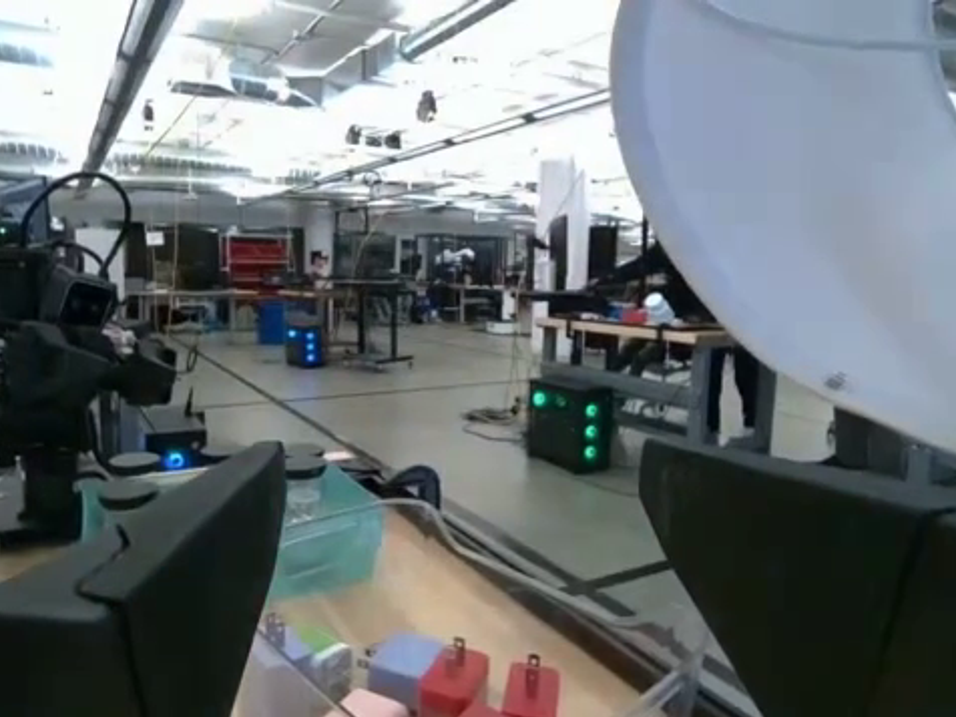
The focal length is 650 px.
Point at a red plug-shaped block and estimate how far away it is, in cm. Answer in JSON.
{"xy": [531, 693], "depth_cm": 34.3}
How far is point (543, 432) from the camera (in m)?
3.93
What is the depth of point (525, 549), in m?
2.69
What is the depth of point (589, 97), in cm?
554.7
